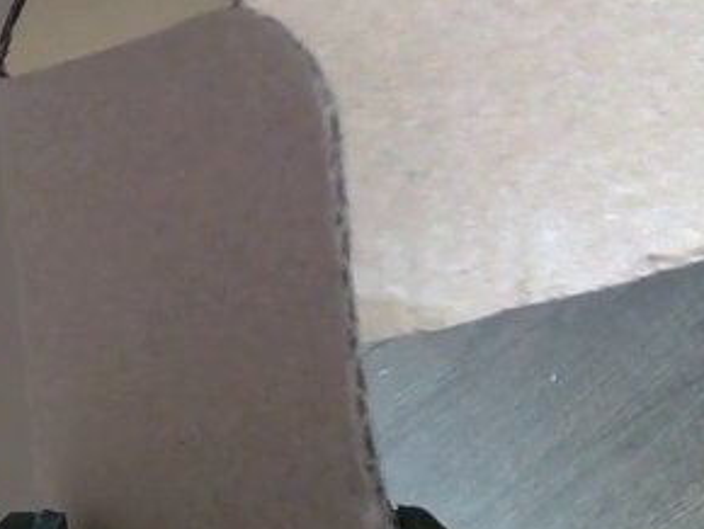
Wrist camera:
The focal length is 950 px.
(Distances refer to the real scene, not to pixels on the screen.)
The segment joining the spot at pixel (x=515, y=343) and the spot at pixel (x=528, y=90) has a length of 372 mm.
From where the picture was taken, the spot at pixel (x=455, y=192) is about 77 mm away.
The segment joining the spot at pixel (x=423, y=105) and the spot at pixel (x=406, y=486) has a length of 351 mm.
